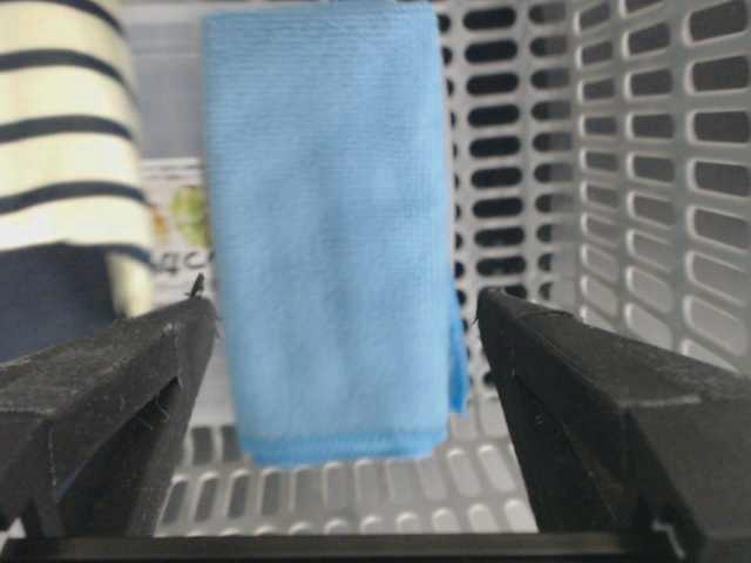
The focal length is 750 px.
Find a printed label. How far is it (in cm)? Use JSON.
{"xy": [182, 223], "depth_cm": 24.8}
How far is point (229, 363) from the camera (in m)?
0.24
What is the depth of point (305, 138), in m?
0.23
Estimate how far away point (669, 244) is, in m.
0.25
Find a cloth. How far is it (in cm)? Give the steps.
Position in the image: (327, 223)
Opposite edges: (213, 242), (451, 223)
Size in the image = √((451 - 213)² + (242 - 223)²) = 239 px
Physical size ≈ 7.4 cm
Depth = focal length · physical size / size in the image = 750 · 7.4 / 239 = 23.2 cm
